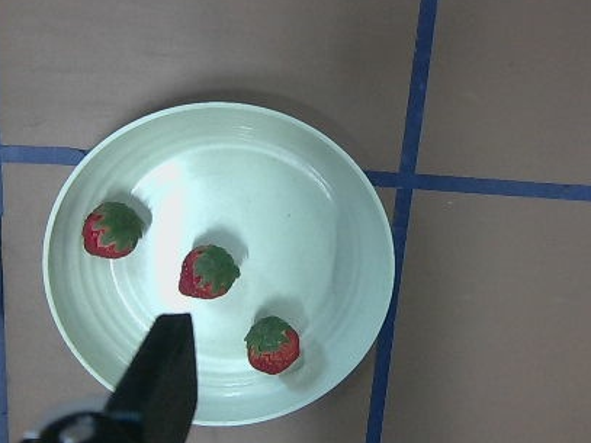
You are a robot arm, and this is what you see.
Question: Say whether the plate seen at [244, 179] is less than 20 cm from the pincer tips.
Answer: No

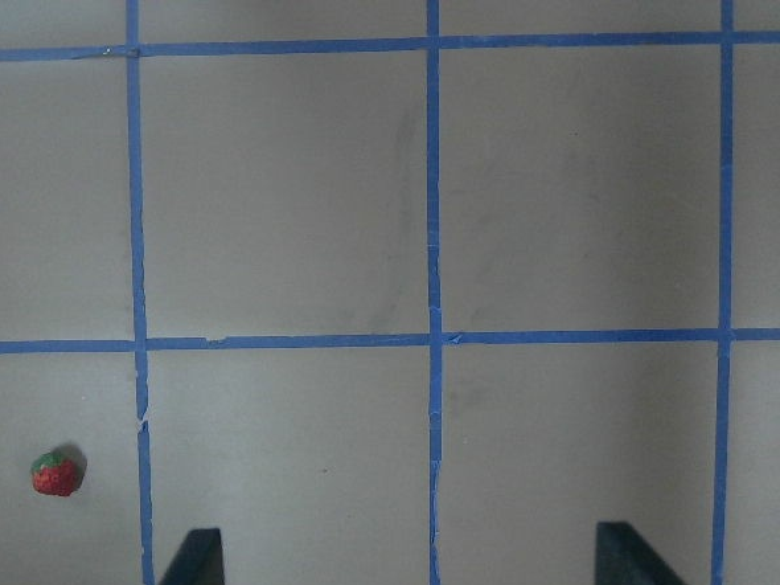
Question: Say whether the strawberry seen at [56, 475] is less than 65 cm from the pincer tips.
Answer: Yes

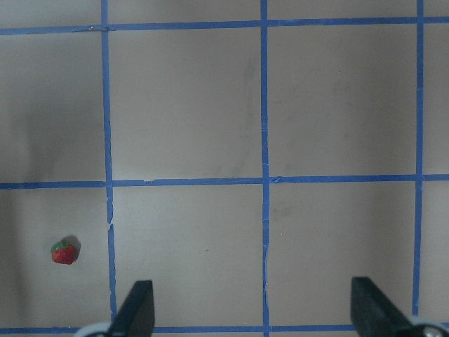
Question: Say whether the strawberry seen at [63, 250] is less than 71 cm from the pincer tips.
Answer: Yes

